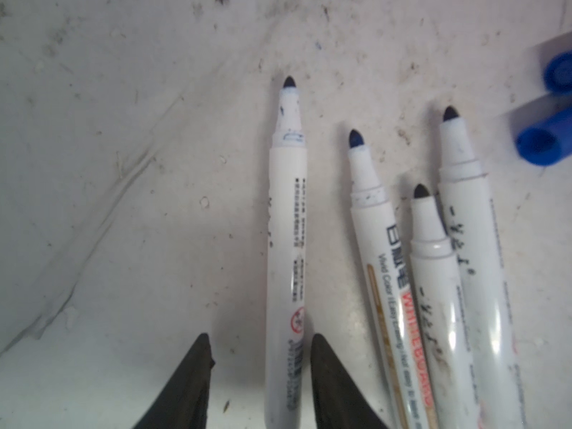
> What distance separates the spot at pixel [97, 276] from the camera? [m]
0.095 m
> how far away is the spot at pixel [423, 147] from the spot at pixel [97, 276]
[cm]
13.8 cm
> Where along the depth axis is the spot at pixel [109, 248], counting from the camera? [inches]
3.7 in
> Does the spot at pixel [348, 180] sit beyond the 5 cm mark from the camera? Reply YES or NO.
YES
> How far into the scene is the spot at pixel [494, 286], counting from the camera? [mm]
87 mm
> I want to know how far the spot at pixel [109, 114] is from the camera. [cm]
8.9 cm
